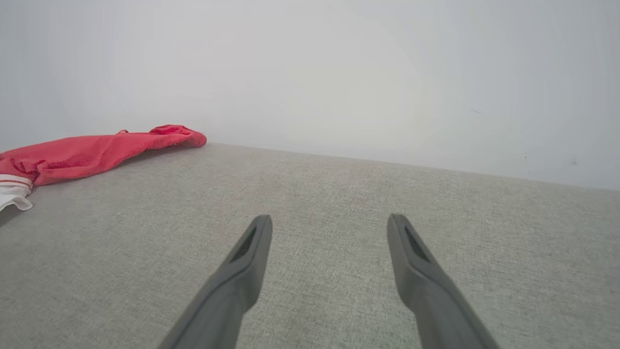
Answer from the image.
Operator: How far off is the point at x=497, y=62 from whoever took this picture, in mm?
Robot: about 358 millimeters
Operator: What's the camera's distance to the plain pale wall seen at x=323, y=53, in mm?
Robot: about 426 millimeters
Operator: the depth at the point at x=234, y=219, in mm?
Robot: about 256 millimeters
Operator: The point at x=69, y=336 or the point at x=536, y=190, farther from camera?
Robot: the point at x=536, y=190
